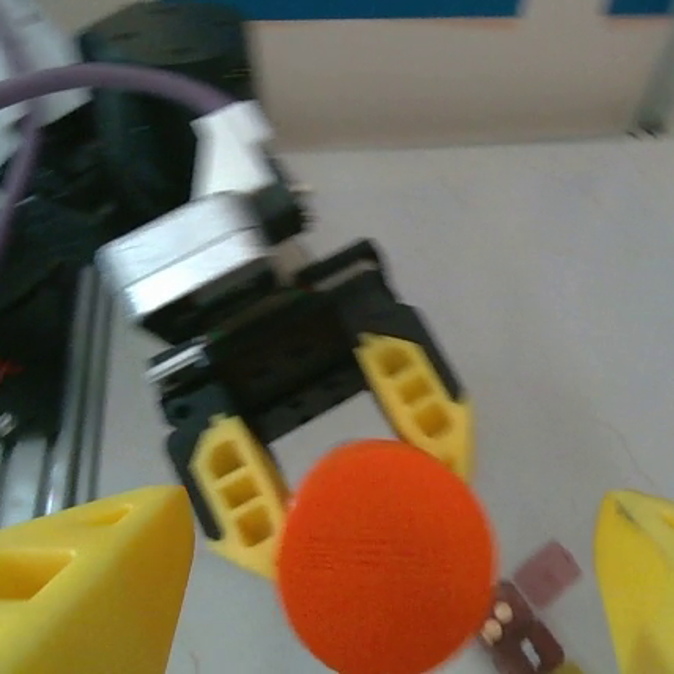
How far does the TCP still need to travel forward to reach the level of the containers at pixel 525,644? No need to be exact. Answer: 17 centimetres.
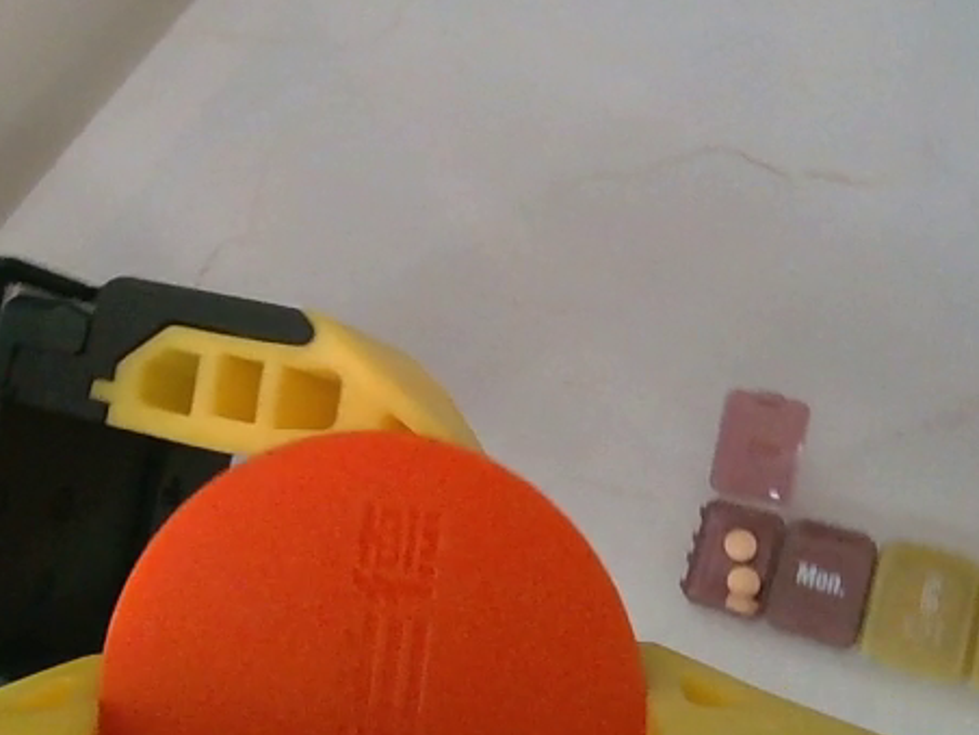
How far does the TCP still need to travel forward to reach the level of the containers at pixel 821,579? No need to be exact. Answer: 16 centimetres.
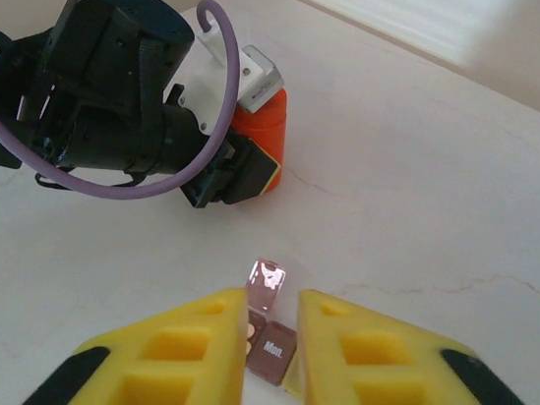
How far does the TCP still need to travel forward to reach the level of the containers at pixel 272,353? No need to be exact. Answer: 12 centimetres.
